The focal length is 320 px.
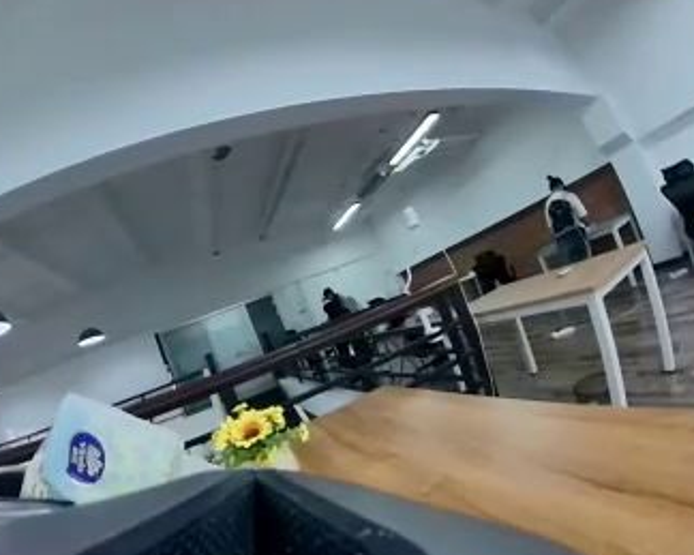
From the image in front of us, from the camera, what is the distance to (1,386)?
141.28 inches

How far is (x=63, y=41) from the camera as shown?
4.077ft

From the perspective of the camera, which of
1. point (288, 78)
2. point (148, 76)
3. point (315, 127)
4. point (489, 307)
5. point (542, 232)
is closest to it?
point (148, 76)

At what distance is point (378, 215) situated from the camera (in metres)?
7.079

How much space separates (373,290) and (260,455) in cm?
613.7

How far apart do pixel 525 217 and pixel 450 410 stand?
5030 mm

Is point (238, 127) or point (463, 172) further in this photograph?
point (463, 172)

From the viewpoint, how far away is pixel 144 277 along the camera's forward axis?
5198mm

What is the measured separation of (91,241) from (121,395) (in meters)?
2.791

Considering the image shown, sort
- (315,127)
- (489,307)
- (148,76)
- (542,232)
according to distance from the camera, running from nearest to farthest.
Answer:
(148,76) → (489,307) → (315,127) → (542,232)

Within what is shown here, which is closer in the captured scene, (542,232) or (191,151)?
(191,151)

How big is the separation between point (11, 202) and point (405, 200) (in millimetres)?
6293

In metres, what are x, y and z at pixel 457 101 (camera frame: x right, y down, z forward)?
(0.873, -1.309, 2.384)

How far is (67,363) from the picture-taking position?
427.4cm

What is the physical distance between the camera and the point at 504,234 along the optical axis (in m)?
5.284

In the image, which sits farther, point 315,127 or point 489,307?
point 315,127

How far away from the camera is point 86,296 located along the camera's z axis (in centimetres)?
471.2

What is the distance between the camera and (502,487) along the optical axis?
15.26 inches

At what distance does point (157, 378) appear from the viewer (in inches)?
190.78

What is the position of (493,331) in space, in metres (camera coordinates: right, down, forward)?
(2.059, 0.705, 4.536)

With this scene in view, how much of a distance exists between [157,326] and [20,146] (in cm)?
468.8

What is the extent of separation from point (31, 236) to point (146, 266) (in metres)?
2.389

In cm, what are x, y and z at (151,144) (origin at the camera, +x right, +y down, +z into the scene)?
(-89.8, -66.9, 131.8)
